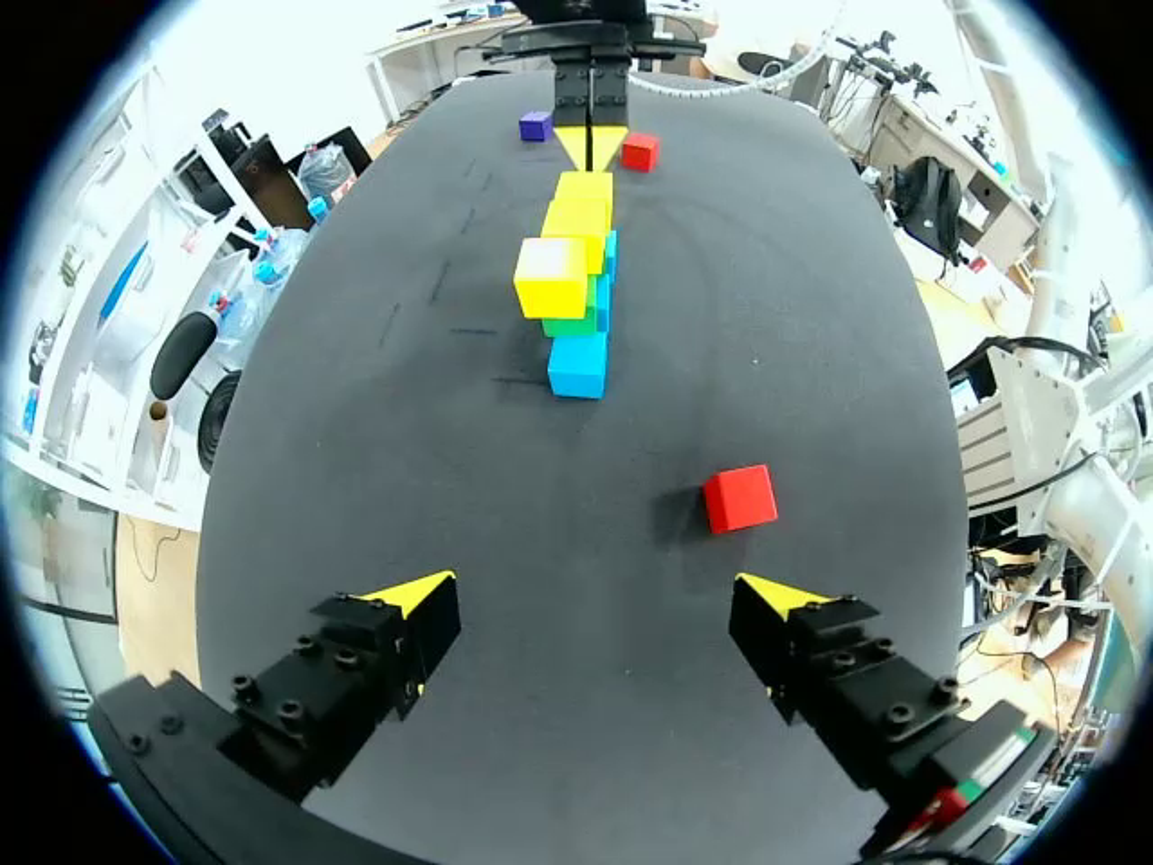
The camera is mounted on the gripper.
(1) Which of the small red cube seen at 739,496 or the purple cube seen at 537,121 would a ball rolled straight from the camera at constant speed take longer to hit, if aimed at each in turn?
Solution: the purple cube
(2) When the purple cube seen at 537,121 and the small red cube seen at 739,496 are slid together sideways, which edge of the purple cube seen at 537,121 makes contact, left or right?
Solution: right
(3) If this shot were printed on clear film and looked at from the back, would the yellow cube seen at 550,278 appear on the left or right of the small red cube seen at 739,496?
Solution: right
